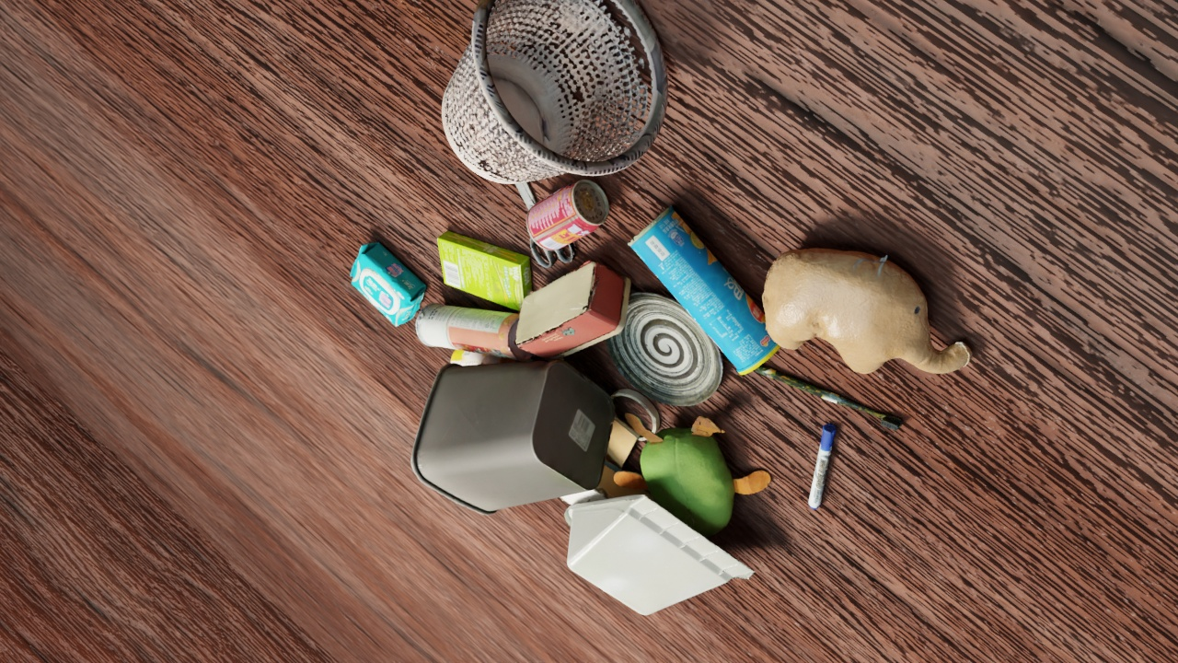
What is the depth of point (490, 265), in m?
1.24
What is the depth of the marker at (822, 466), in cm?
109.4
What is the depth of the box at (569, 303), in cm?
113.4
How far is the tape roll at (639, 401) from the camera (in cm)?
124.8
